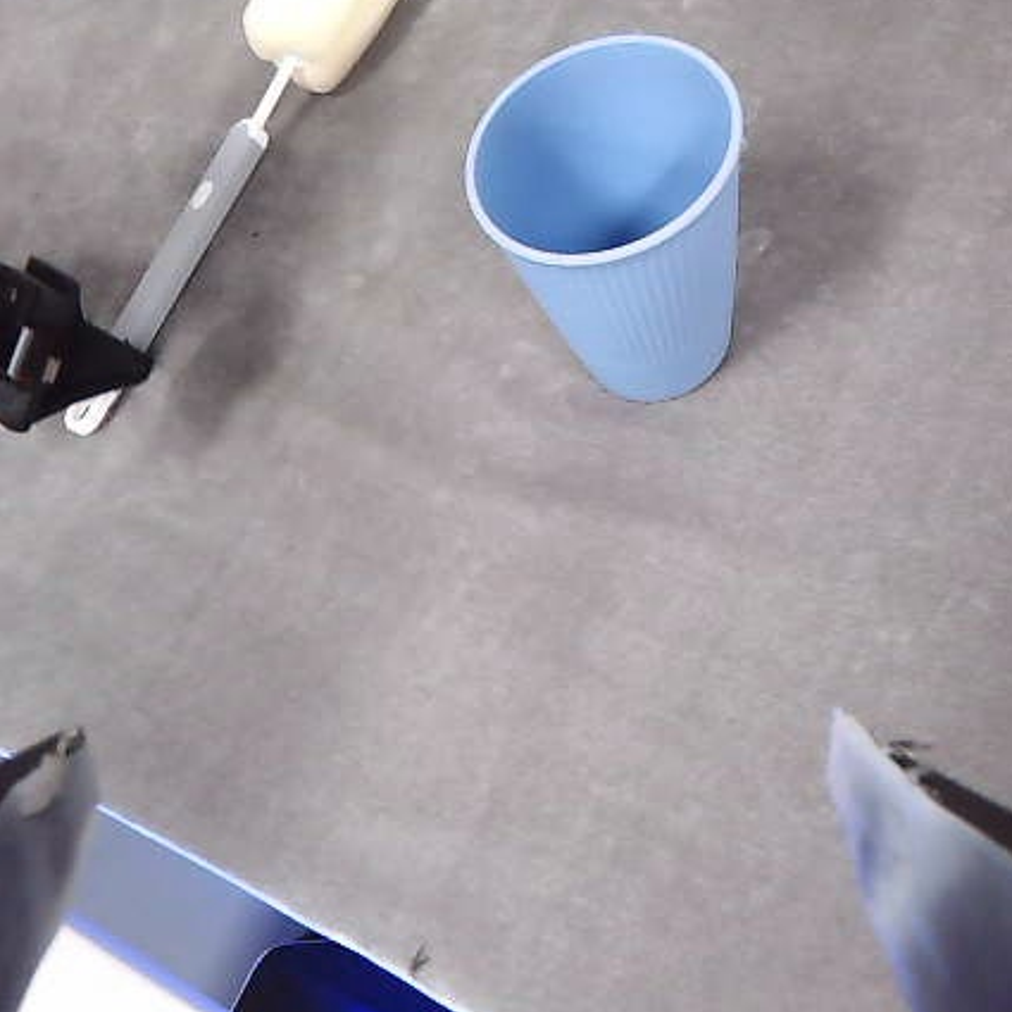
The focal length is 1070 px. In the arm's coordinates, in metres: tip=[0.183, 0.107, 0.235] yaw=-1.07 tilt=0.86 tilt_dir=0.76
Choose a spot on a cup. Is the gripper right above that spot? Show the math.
Cup: pixel (606, 160)
Going straight down, the gripper lands at: (674, 948)
Gap right in the image ≈ 0.004 m
Gap up in the image ≈ 0.246 m
Image right, in the arm's axes = (cos(yaw), sin(yaw)) = (cos(-1.07), sin(-1.07)) = (0.480, -0.877)
Image up, in the arm's axes = (-sin(yaw), cos(yaw)) = (0.877, 0.480)
Move = gap right * image right + gap up * image up = 0.004 * (0.480, -0.877) + 0.246 * (0.877, 0.480) = (0.218, 0.115) m
New position = tip + move = (0.183, 0.107) + (0.218, 0.115) = (0.401, 0.222) m
Distance to move = sqrt(0.218^2 + 0.115^2) = 0.246 m
Lined up (within 0.02 m)? 0.246 >= 0.02, so no
